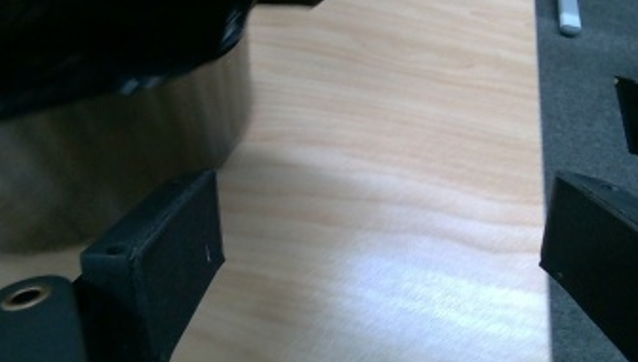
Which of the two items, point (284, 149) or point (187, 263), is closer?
point (187, 263)

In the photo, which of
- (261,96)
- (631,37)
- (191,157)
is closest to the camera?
(191,157)

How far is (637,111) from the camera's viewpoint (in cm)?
108.9

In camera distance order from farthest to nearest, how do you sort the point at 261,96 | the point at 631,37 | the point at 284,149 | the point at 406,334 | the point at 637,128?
the point at 631,37, the point at 637,128, the point at 261,96, the point at 284,149, the point at 406,334

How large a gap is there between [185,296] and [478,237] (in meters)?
0.138

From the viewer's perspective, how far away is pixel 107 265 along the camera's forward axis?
63 millimetres

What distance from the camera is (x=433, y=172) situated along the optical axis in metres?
0.200

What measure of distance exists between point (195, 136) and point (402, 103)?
0.114 m

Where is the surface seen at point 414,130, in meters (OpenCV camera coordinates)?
(0.051, -0.027, 0.216)

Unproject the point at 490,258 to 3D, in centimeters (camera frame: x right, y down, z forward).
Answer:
(7.4, 3.3, 17.5)

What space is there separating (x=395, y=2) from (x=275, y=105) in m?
0.131

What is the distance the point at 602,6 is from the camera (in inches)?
57.02

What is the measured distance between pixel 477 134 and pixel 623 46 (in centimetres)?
151.0

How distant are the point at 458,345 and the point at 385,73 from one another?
6.04 inches

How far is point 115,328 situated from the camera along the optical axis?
6.7 centimetres

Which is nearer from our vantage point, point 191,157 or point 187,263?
point 187,263

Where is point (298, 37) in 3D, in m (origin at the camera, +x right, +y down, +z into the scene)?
(-0.013, -0.092, 0.260)

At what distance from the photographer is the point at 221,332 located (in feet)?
0.514

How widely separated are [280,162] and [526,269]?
0.120 m

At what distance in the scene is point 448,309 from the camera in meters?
0.162

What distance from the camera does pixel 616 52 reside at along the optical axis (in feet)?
4.236

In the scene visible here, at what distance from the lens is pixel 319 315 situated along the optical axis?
6.31 inches

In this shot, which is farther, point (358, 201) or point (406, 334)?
point (358, 201)
